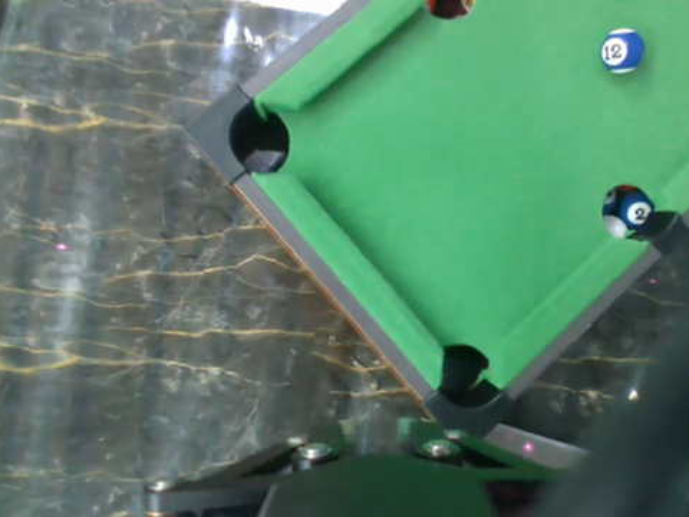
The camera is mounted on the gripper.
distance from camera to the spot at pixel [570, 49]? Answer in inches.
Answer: 15.3in
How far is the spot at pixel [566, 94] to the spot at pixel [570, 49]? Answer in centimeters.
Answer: 2.8cm
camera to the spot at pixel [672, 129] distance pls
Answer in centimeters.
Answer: 39.5cm
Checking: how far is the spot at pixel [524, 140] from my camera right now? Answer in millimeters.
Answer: 385mm
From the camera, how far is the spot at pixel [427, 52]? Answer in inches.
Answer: 15.0in
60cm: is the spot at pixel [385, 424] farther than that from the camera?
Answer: No
